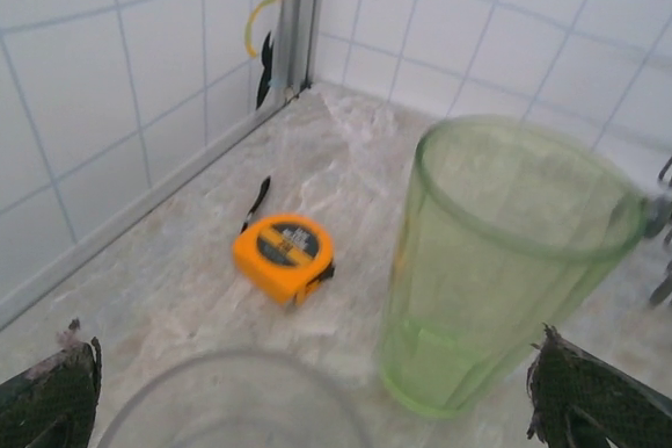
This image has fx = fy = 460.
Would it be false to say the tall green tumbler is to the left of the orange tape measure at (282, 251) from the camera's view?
yes
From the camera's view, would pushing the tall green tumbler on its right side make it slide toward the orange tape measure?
yes
